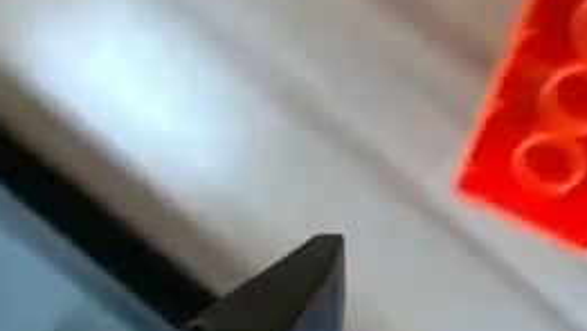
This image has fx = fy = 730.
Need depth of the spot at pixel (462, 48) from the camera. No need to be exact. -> 15 centimeters
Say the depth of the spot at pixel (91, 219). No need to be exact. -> 25 centimeters
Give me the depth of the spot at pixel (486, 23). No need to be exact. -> 14 centimeters
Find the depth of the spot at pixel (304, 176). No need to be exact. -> 20 centimeters
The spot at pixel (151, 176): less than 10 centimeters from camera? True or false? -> false
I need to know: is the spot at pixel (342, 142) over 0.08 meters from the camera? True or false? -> true
